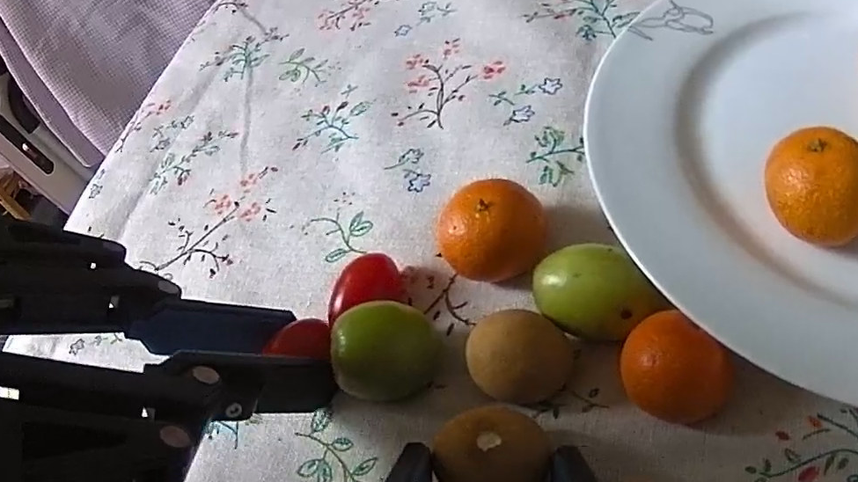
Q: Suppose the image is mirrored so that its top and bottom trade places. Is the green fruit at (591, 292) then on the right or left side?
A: Right.
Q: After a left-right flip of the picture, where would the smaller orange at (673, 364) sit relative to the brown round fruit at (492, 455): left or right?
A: Left.
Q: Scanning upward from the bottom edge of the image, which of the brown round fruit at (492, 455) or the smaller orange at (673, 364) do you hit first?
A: The brown round fruit.
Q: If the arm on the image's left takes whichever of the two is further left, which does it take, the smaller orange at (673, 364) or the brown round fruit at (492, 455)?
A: The brown round fruit.
